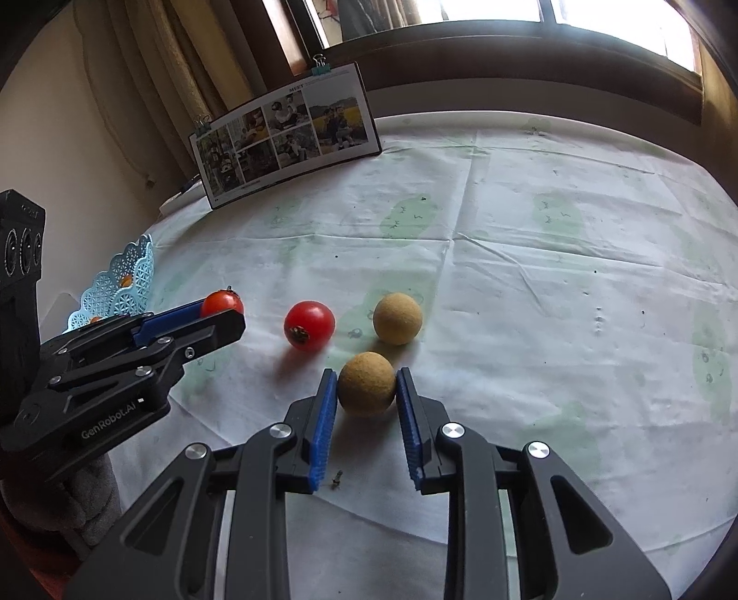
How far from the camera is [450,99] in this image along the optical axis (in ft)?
1.741

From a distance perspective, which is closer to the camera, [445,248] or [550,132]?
[445,248]

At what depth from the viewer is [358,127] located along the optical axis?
1.078 feet

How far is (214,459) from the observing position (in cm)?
6.4

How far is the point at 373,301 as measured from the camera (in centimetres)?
17.4

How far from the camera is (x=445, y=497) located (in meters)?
0.093

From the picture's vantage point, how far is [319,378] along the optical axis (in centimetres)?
14.8

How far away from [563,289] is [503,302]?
0.041 m

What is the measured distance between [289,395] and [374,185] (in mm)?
223

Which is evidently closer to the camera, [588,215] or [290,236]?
[588,215]

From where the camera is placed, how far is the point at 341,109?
0.316 metres

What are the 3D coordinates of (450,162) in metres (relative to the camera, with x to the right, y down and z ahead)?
(0.092, -0.156, 0.272)

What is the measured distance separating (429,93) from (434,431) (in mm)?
734

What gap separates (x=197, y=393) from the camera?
162 millimetres

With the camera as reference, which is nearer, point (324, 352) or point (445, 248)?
point (324, 352)

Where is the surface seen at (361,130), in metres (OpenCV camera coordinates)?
(-0.006, -0.235, 0.331)

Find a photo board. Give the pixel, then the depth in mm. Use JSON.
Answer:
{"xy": [286, 134], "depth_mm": 340}

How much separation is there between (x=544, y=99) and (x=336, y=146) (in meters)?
0.519
